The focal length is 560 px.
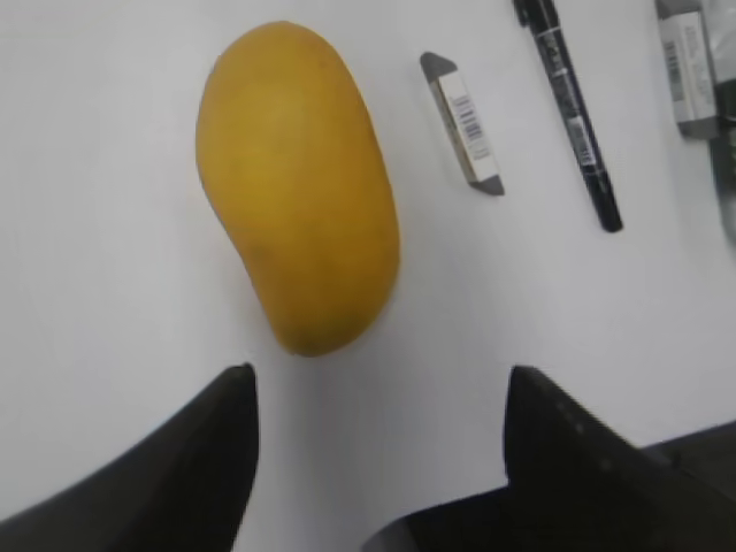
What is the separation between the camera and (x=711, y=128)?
24.9 cm

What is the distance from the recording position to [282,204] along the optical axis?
7.26 inches

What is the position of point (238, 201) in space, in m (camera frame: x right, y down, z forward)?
(-0.043, -0.018, 0.188)

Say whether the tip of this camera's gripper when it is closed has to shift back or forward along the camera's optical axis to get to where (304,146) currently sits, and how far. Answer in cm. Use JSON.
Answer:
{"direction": "forward", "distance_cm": 6.2}

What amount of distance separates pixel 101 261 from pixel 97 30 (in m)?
0.09

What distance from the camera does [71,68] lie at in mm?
219

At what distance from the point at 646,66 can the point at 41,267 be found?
268 mm

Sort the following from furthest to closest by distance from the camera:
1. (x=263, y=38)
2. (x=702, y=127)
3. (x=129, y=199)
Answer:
(x=702, y=127)
(x=129, y=199)
(x=263, y=38)

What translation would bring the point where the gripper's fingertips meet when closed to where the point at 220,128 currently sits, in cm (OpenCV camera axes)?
(-5.1, -7.7, 6.6)

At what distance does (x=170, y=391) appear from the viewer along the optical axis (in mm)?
238

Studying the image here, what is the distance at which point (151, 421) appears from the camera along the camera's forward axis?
0.24 meters

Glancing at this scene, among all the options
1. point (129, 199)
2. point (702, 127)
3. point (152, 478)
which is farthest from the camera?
point (702, 127)

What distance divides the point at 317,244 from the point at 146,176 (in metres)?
0.09

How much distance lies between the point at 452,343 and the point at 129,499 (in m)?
0.19

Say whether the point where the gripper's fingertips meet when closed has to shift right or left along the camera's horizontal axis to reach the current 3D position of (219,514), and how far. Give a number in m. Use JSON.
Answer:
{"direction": "left", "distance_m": 0.028}

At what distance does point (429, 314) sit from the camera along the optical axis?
25.0 centimetres

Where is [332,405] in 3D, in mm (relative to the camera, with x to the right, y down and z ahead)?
(-15, 66, 248)

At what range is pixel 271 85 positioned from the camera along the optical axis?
18.1 cm

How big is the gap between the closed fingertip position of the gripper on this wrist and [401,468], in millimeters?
150

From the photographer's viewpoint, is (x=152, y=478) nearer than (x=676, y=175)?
Yes

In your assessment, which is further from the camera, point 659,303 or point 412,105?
point 659,303

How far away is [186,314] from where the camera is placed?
9.25 inches

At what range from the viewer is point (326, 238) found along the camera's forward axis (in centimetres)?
18.8

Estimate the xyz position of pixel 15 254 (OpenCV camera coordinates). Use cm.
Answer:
(-13.8, 0.0, 22.3)

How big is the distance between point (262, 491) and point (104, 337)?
9.4 centimetres

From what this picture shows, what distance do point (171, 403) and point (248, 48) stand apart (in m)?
0.15
